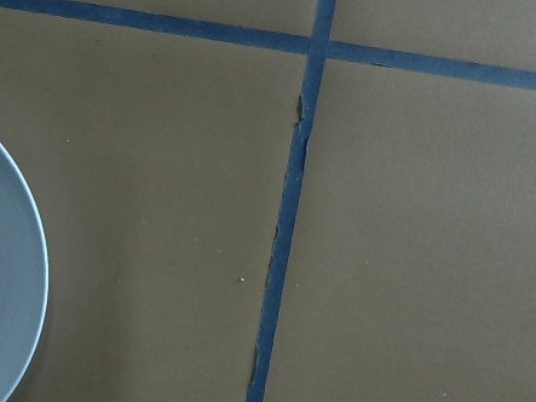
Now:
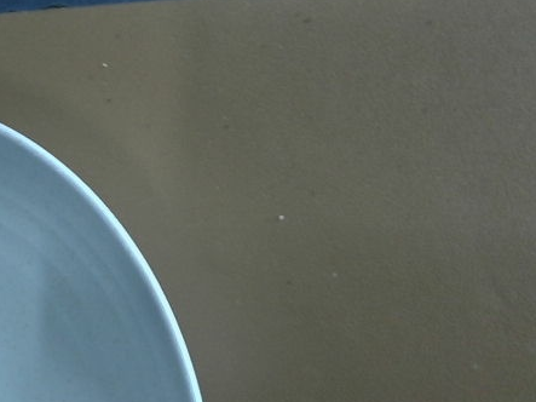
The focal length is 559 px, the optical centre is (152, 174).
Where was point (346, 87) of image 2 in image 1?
[111, 80]
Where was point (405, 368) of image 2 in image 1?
[114, 221]
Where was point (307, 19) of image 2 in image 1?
[98, 40]
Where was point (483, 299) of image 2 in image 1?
[153, 193]
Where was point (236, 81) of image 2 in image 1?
[56, 65]
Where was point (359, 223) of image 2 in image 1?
[105, 150]
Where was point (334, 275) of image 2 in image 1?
[89, 173]
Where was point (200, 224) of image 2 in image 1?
[26, 139]
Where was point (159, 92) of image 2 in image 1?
[14, 63]
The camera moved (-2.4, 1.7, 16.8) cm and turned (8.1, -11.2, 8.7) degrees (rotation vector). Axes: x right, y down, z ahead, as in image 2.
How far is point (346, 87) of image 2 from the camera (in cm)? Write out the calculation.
Same point in image 1: (111, 80)
Lens distortion: small
Without the rotation = (111, 80) rotated by (-8.1, 11.2, -8.7) degrees = (213, 159)
Shift in x = 213 − 346 = -133 px
Pixels from centre = 213 − 152 = 61 px
Depth = (focal length × move right − pixels from centre × move ahead) / shift = (559 × (-2.4) − 61 × 16.8) / (-133) = (-1341.6 − 1024.8) / (-133) = -2366.4 / (-133) = 17.8 cm
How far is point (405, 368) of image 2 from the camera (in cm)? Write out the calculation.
Same point in image 1: (114, 221)
Lens distortion: small
Without the rotation = (114, 221) rotated by (-8.1, 11.2, -8.7) degrees = (238, 300)
Shift in x = 238 − 405 = -167 px
Pixels from centre = 238 − 152 = 86 px
Depth = (focal length × move right − pixels from centre × move ahead) / shift = (559 × (-2.4) − 86 × 16.8) / (-167) = (-1341.6 − 1444.8) / (-167) = -2786.4 / (-167) = 16.7 cm
